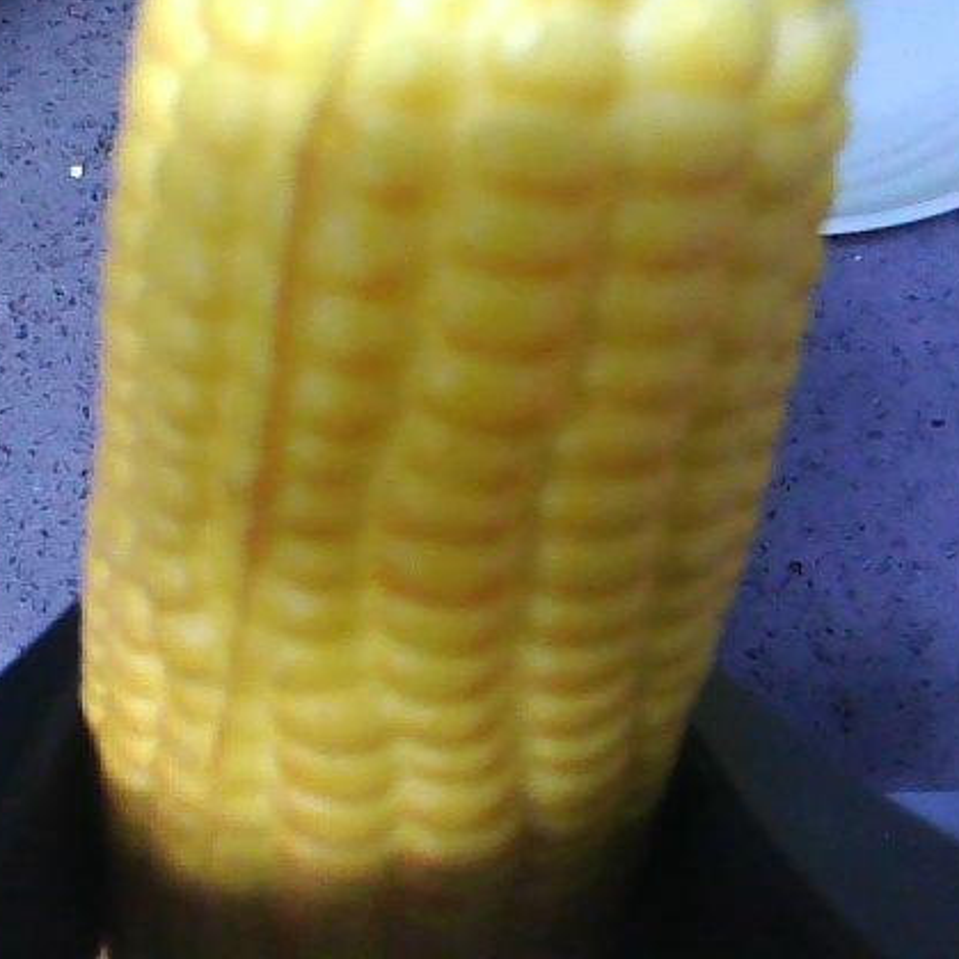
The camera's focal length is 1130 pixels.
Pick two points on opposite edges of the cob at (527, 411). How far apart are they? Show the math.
Physical size: about 4.5 cm
Edge pixels: (103, 383), (779, 428)
Size in the image = sqrt((779 - 103)^2 + (428 - 383)^2) = 677 px
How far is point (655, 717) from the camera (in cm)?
8.2
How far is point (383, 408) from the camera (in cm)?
6.9
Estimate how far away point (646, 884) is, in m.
0.09
